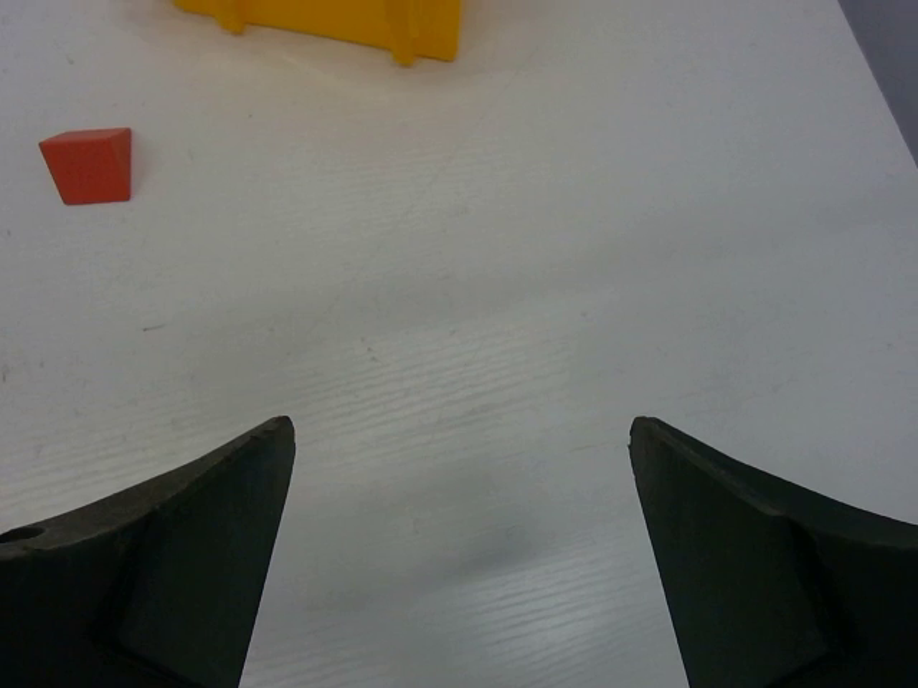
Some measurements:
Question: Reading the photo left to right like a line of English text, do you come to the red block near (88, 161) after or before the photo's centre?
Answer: Before.

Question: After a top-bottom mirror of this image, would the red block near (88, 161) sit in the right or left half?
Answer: Left.

